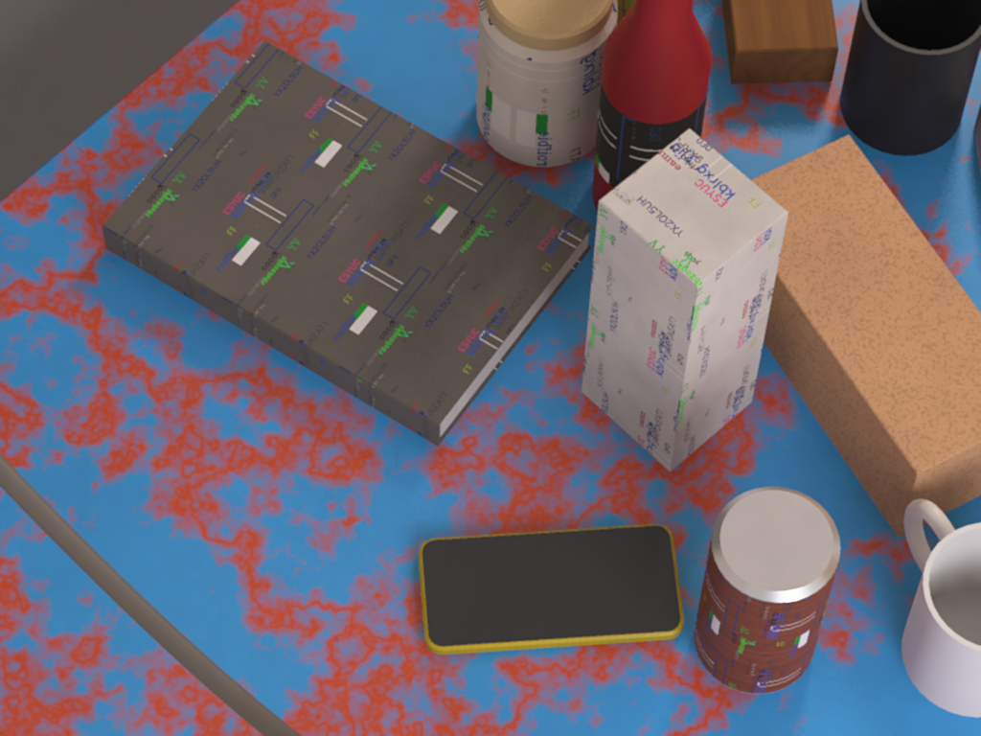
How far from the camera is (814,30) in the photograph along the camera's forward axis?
5.796 ft

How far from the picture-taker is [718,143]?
1766 mm

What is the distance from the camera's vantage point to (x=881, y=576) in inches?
63.85

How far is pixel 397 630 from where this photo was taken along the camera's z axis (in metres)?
1.600

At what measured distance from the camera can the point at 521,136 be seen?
67.89 inches

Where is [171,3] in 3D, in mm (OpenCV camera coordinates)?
(-216, -246, 1983)

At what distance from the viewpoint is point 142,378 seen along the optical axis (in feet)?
5.501

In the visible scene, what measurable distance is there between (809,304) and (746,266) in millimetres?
117

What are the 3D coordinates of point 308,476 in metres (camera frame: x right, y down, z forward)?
(-0.102, 0.061, 1.647)

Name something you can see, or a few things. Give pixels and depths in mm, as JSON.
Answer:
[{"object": "mug", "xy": [958, 605], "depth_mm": 1609}, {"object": "phone", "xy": [550, 588], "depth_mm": 1605}]

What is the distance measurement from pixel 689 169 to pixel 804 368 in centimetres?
18.7

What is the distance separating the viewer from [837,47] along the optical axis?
5.779ft

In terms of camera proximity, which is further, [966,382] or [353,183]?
[353,183]

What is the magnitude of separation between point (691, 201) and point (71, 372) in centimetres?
39.3

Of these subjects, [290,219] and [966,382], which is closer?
[966,382]

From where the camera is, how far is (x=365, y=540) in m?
1.627

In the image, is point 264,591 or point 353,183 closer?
point 264,591

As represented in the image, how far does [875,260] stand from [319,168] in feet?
1.087
